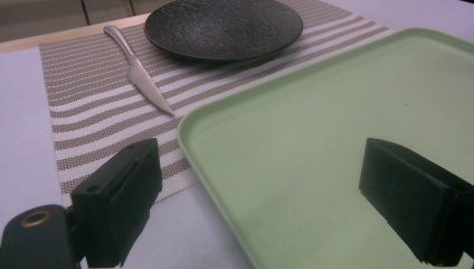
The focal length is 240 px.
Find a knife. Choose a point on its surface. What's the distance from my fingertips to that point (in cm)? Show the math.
Where the fingertips would meet: pixel (257, 150), depth ~ 11.4 cm
Knife: pixel (139, 76), depth ~ 26.8 cm
Forward = object depth - fingertip depth = 26.8 - 11.4 = 15.4 cm
Right of the fingertips ~ -11.8 cm
Down from the fingertips ~ -7.2 cm
Total distance = sqrt(forward**2 + right**2 + down**2) = sqrt(15.4**2 + (-11.8)**2 + (-7.2)**2) = 20.7 cm
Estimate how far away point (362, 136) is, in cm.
21.2
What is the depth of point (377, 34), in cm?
35.1
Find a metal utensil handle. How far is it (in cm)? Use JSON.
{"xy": [111, 30], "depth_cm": 34.2}
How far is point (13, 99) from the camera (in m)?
0.239
